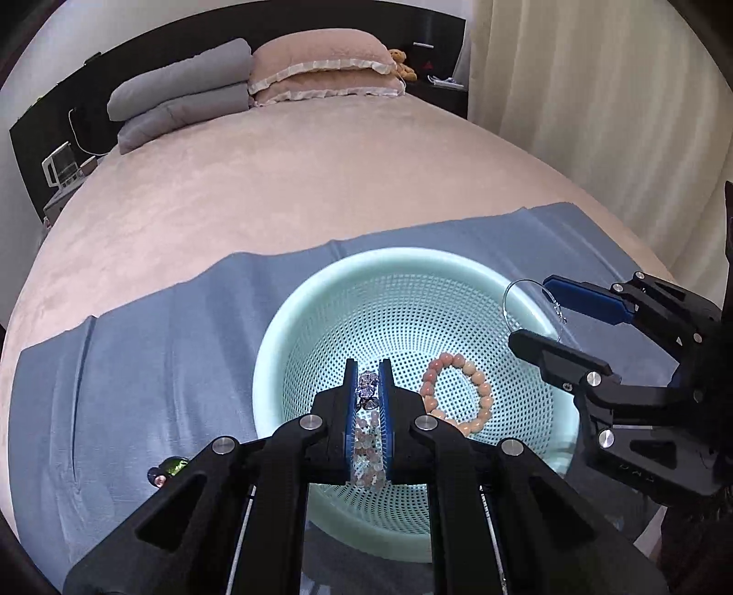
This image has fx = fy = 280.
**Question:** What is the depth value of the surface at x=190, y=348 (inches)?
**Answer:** I'd estimate 8.9 in.

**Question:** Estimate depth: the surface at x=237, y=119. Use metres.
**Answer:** Estimated at 0.760 m.

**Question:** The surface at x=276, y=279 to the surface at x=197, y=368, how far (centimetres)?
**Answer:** Around 11.8 cm, point to point.

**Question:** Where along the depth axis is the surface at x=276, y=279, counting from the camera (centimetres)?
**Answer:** 27.3 cm, roughly.

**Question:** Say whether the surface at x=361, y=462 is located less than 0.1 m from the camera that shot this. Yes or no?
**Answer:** No

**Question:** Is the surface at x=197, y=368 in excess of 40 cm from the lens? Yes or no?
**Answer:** No

